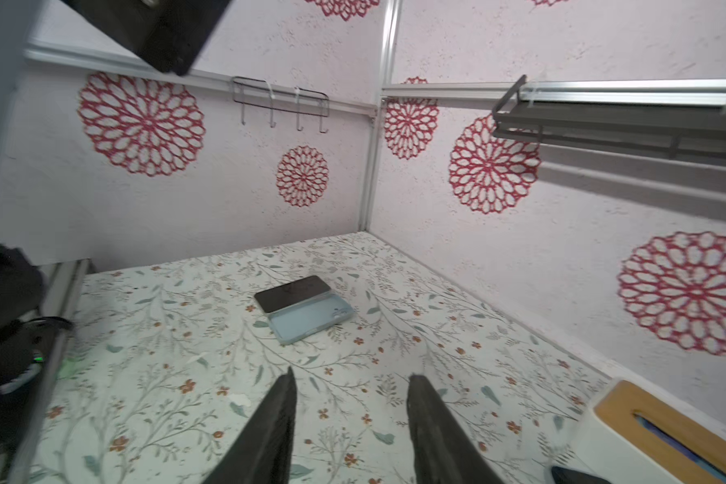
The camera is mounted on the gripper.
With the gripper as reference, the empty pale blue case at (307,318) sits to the left.
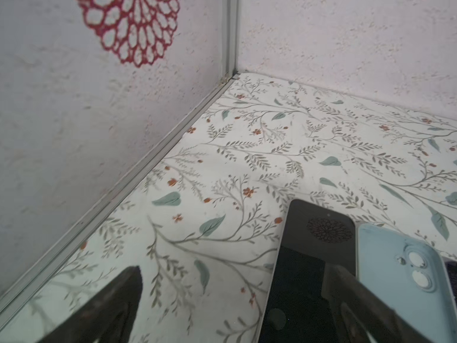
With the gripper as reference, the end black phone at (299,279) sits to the right.
